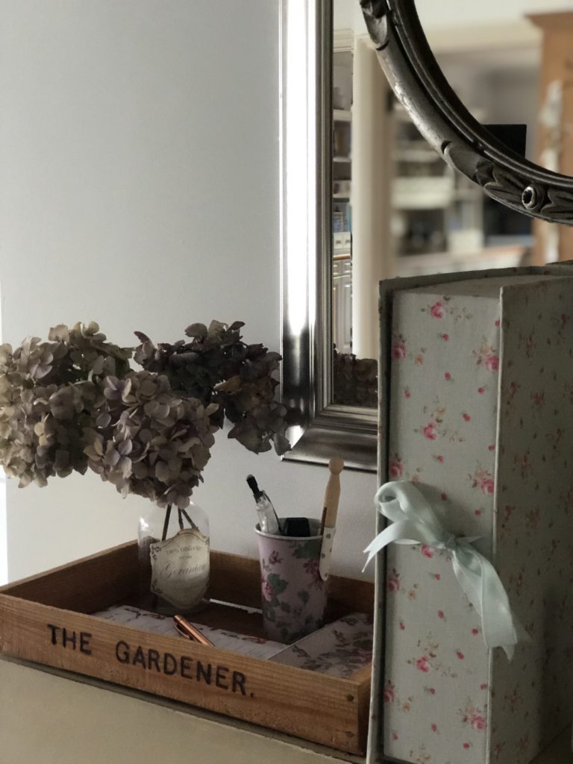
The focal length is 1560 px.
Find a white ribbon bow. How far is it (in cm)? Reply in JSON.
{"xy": [462, 553], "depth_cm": 115.1}
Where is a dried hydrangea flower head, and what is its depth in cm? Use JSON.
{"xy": [224, 380], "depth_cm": 149.2}
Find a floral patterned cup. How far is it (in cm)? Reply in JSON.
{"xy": [292, 583], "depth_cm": 141.9}
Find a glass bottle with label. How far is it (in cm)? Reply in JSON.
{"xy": [173, 559], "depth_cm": 148.6}
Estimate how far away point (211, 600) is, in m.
1.559
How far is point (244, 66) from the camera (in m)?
1.548
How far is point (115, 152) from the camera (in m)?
1.660
